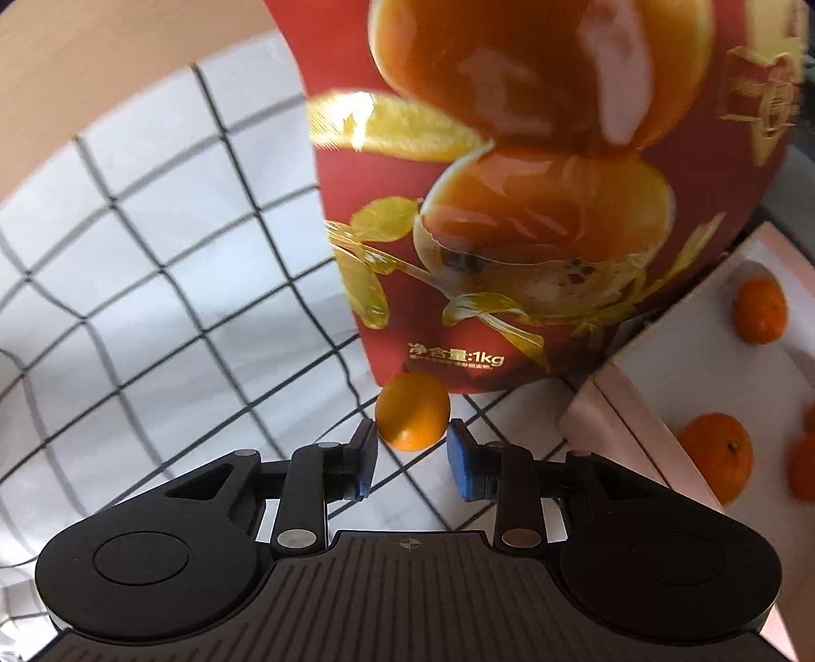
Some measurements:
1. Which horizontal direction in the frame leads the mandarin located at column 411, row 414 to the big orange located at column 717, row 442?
right
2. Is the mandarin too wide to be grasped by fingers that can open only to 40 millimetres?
no
